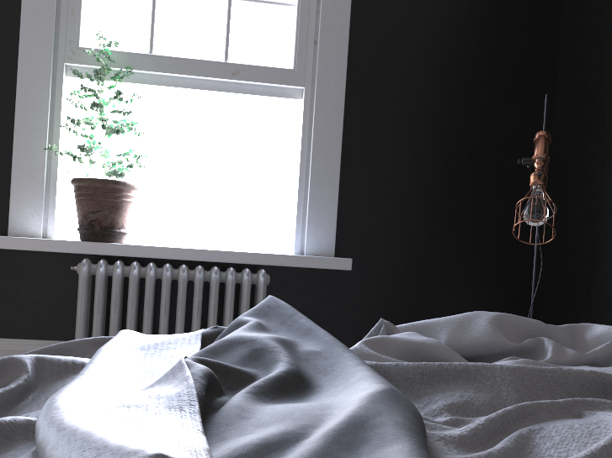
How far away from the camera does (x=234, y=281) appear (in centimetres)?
408

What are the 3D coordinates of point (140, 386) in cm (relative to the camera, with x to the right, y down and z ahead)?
(-29, 27, 129)

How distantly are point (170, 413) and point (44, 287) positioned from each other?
11.8 ft

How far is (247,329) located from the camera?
1.54m

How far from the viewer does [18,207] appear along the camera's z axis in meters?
4.14

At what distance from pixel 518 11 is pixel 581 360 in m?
3.60

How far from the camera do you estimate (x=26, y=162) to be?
13.6 feet

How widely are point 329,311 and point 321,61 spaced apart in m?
1.49

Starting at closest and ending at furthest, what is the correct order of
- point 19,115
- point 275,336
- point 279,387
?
point 279,387
point 275,336
point 19,115

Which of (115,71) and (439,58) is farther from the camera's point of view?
(439,58)

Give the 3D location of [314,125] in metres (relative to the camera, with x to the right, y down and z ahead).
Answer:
(0.05, -0.61, 4.41)

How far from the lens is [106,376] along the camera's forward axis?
1283mm

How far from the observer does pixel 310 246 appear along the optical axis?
439cm

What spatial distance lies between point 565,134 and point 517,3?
891mm

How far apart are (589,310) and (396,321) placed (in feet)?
3.71

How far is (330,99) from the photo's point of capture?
4.42m

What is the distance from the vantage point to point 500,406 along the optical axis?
1.33m

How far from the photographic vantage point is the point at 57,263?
14.1ft

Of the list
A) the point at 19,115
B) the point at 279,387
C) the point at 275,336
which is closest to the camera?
the point at 279,387

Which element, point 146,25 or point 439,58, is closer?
point 146,25

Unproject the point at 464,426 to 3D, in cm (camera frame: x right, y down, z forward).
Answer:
(26, 33, 122)

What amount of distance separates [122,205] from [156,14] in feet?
3.72

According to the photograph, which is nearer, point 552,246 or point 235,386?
point 235,386
